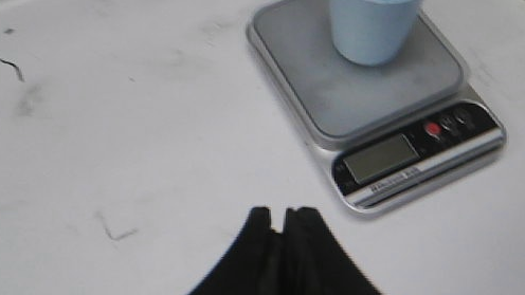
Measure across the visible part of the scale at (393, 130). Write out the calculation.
Actual size ≈ 14.5 cm
Edges: (299, 127), (449, 44)
Size in pixels = sqrt((449 - 299)^2 + (127 - 44)^2) = 171 px
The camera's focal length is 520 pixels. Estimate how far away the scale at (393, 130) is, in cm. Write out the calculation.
Depth = focal length * actual size / size in pixels = 520 * 14.5 / 171 = 44.1 cm
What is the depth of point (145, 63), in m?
0.47
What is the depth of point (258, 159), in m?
0.42
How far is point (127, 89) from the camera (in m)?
0.45
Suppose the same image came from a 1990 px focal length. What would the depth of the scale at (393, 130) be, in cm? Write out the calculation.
Depth = focal length * actual size / size in pixels = 1990 * 14.5 / 171 = 168.7 cm
